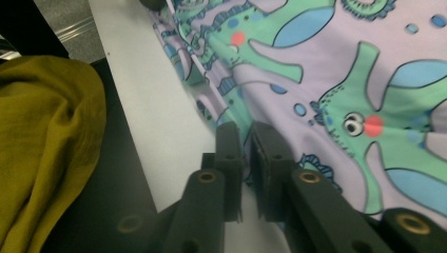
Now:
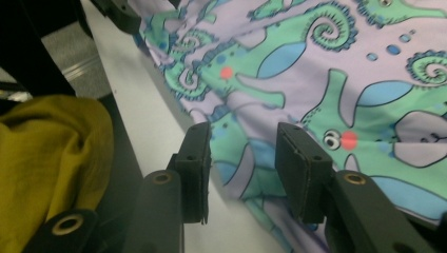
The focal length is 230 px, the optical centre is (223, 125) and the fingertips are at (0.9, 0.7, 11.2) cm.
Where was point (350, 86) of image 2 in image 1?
[382, 64]
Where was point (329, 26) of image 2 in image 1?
out of view
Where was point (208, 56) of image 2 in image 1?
[218, 20]
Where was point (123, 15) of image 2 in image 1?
out of view
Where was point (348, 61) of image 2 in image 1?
[382, 33]
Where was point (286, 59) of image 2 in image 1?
[309, 27]
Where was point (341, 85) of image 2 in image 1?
[371, 62]
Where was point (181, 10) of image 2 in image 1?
out of view
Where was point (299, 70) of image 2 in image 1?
[324, 40]
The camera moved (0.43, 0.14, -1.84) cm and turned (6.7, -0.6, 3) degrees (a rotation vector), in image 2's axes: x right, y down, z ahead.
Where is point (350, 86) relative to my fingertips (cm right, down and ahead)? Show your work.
Same point in image 1: (382, 64)
Lens distortion: small
Corrected for the turn = (382, 64) rotated by (-6.7, 0.6, -3) degrees = (379, 84)
Shift in x = 379 - 350 = 29 px
Pixels from centre = 379 - 223 = 156 px
Depth = (focal length * move right - pixels from centre * move ahead) / shift = (230 * 0.43 - 156 * (-1.84)) / 29 = (98.9 - (-287.04)) / 29 = 385.94 / 29 = 13.3 cm
Right of the camera = (x - centre x) * depth / focal length = (350 - 223) * 13.3 / 230 = 7.3 cm
Down from the camera = (y - centre y) * depth / focal length = (86 - 125) * 13.3 / 230 = -2.3 cm
Offset = (right, down, depth) - fingertips = (7.3, -2.3, 13.3) - (0.9, 0.7, 11.2) = (6.4, -3.0, 2.1) cm
Between the fingers? no
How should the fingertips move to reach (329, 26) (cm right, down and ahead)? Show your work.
Same point in image 1: out of view, so can't triangulate
Depth ≈ 15.7 cm
Right of the camera = (x - centre x) * depth / focal length = (329 - 223) * 15.7 / 230 = 7.2 cm
Down from the camera = (y - centre y) * depth / focal length = (26 - 125) * 15.7 / 230 = -6.8 cm
Offset = (right, down, depth) - fingertips = (7.2, -6.8, 15.7) - (0.9, 0.7, 11.2) = (6.3, -7.5, 4.5) cm
Between the fingers? no
